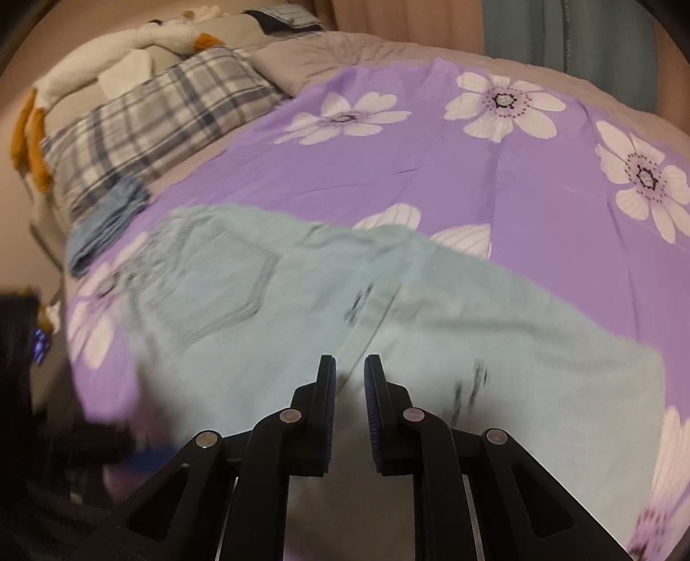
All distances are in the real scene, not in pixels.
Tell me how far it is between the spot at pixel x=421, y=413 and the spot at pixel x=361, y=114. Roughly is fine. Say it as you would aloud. Twenty-two inches
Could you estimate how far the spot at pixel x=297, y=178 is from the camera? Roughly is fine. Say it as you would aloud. Thirteen inches
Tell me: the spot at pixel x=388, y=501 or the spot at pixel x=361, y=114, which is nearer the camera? The spot at pixel x=388, y=501
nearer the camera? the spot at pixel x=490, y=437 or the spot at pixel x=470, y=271 The spot at pixel x=490, y=437
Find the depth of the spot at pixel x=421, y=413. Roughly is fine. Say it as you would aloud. Three inches
